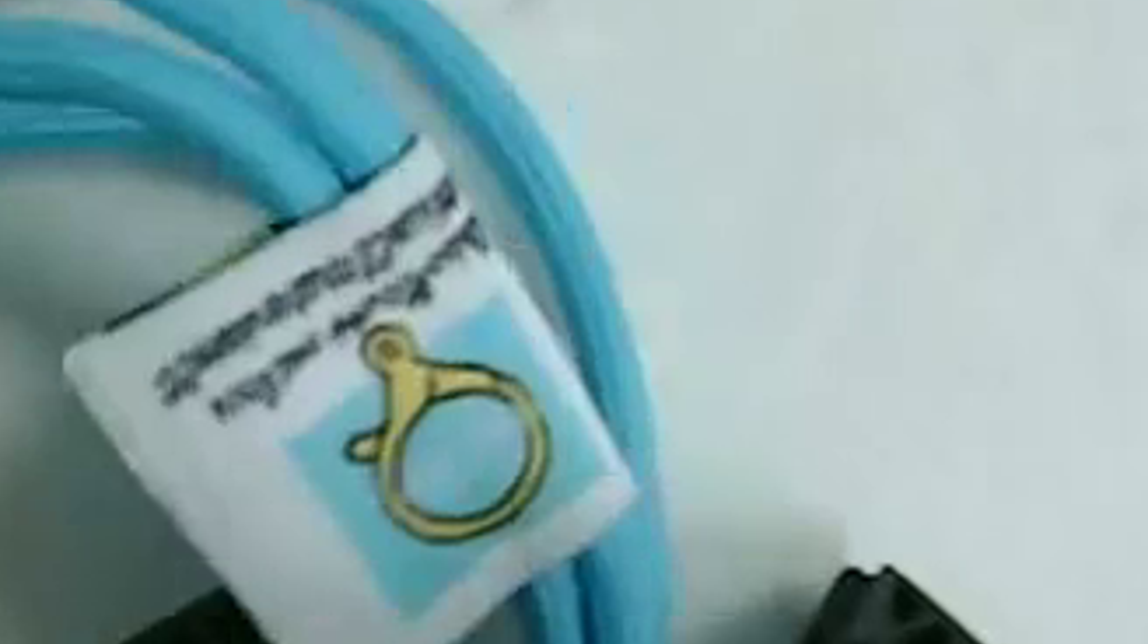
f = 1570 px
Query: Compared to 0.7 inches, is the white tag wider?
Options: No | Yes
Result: Yes
